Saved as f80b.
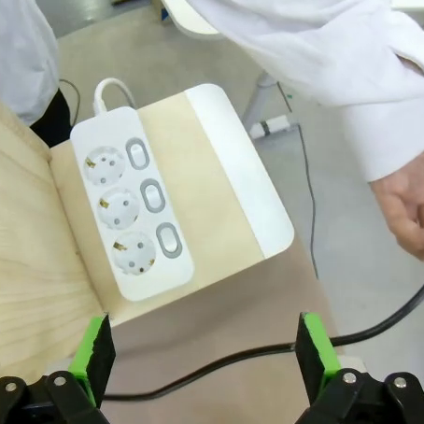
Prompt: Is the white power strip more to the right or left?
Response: Left.

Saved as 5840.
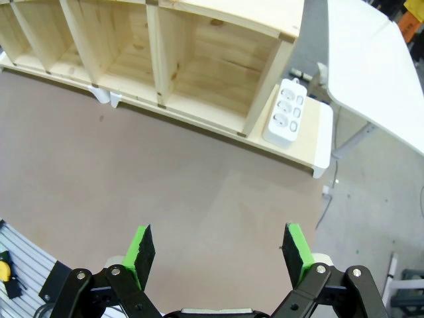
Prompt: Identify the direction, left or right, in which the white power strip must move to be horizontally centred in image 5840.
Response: Left.

